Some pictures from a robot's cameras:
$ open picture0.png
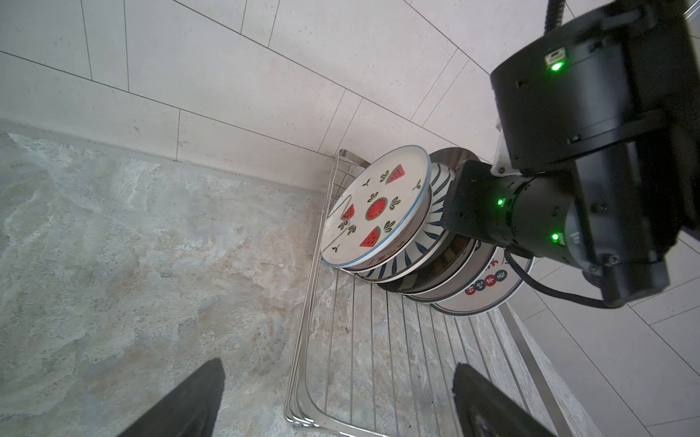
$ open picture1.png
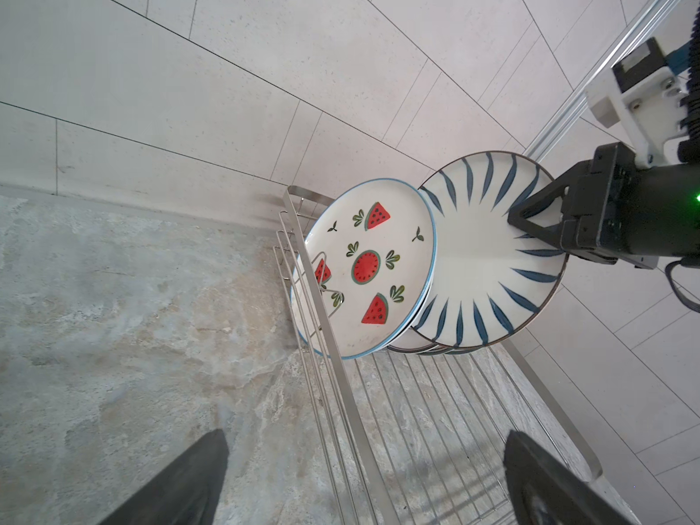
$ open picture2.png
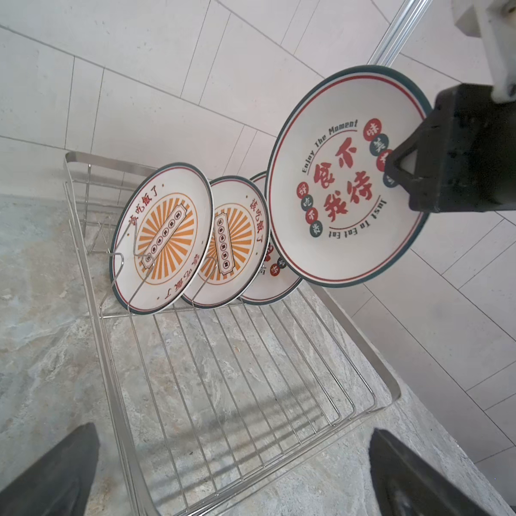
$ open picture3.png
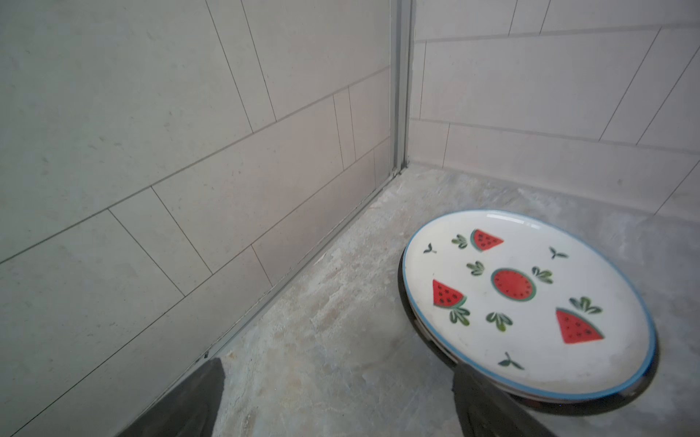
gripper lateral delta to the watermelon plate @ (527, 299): 19 cm right
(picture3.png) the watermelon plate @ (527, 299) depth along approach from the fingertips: 13 cm
